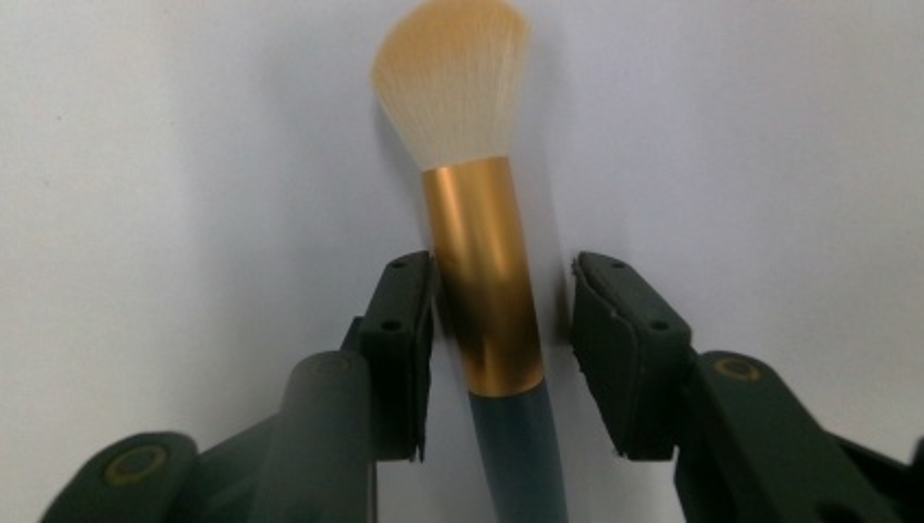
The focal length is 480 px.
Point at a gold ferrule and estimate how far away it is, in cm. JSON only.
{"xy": [476, 227], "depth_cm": 7.8}
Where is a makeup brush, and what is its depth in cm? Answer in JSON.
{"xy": [450, 59], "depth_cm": 7.7}
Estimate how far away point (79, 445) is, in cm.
11.5
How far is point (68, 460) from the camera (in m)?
0.115
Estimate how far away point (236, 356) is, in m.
0.112
